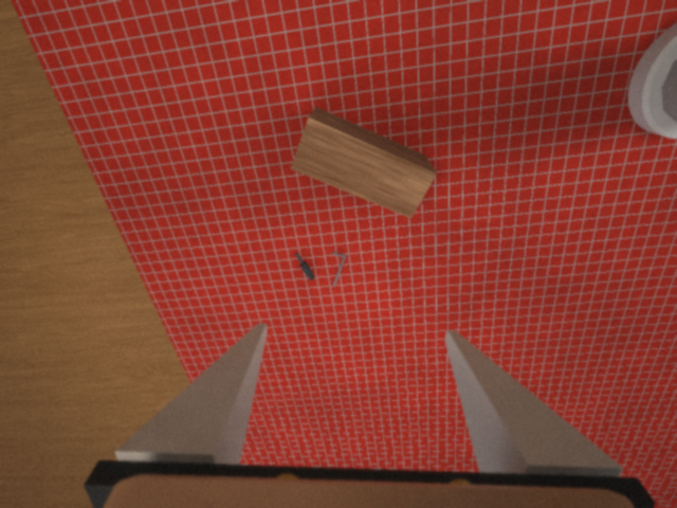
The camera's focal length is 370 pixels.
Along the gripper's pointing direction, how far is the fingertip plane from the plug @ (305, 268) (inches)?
About 9.2 in along the axis.
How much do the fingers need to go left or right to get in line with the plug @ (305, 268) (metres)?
Just about 0.043 m left.
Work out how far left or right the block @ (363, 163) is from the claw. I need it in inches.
About 0.5 in right, I think.
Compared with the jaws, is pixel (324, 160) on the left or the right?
For pixel (324, 160), it's left.
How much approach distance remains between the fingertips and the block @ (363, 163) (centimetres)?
The block @ (363, 163): 17.8 cm.
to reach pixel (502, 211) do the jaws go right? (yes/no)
Yes
